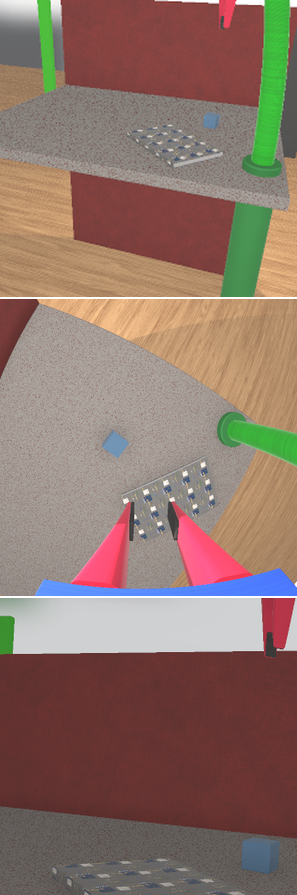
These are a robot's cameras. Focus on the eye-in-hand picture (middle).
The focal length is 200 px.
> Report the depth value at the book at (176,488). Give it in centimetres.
48.6 cm.
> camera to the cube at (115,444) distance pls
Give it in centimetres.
39.9 cm.
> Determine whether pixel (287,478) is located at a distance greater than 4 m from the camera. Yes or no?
No.
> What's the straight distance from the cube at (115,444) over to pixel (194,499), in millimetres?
259 mm.
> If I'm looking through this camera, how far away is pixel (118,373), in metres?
0.406 m.
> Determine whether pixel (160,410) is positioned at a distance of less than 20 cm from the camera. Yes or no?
No.
